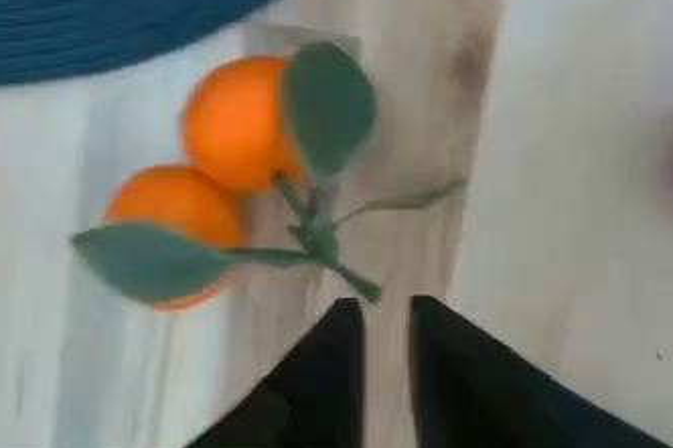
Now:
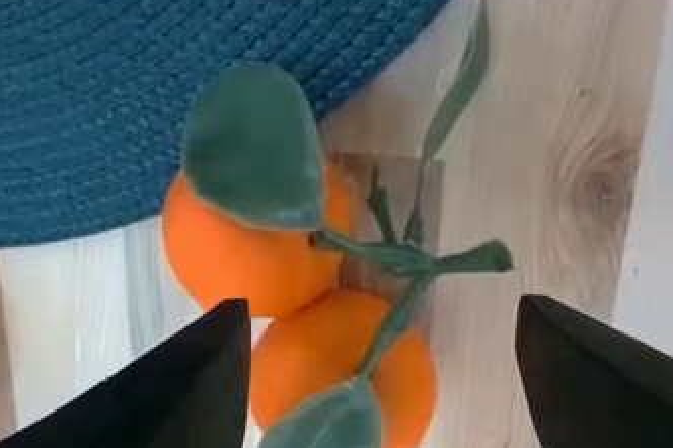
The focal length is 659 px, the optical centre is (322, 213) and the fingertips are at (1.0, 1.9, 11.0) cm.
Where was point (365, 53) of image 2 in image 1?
out of view
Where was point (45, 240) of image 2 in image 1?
[16, 82]
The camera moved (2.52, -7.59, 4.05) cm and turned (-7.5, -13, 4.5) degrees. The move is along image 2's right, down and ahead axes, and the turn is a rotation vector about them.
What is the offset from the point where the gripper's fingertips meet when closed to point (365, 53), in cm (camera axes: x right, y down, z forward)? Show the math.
In image 1: out of view, so can't triangulate
Depth ≈ 15.5 cm
Right of the camera = (x - centre x) × depth / focal length = (365 - 322) × 15.5 / 659 = 1.0 cm
Down from the camera = (y - centre y) × depth / focal length = (53 - 213) × 15.5 / 659 = -3.8 cm
From the fingertips = (right, down, depth) - fingertips = (1.0, -3.8, 15.5) - (1.0, 1.9, 11.0) = (0.0, -5.7, 4.5) cm
Is that point where the fingertips would close? no
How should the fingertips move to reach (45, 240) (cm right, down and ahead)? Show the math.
In image 1: (16, 82)
Lens distortion: small
Corrected for the turn = (16, 82) rotated by (7.5, 13, -4.5) degrees = (165, 21)
Parallax in y = 21 - 240 = -219 px
Pixels from centre = 21 - 213 = -192 px
Depth = (focal length × move down - pixels from centre × move ahead) / parallax = (659 × (-7.59) - (-192) × 4.05) / (-219) = (-5001.81 - (-777.6)) / (-219) = -4224.21 / (-219) = 19.3 cm
Right of the camera = (x - centre x) × depth / focal length = (45 - 322) × 19.3 / 659 = -8.1 cm
Down from the camera = (y - centre y) × depth / focal length = (240 - 213) × 19.3 / 659 = 0.8 cm
From the fingertips = (right, down, depth) - fingertips = (-8.1, 0.8, 19.3) - (1.0, 1.9, 11.0) = (-9.1, -1.1, 8.3) cm
Is that point where the fingertips would close? no
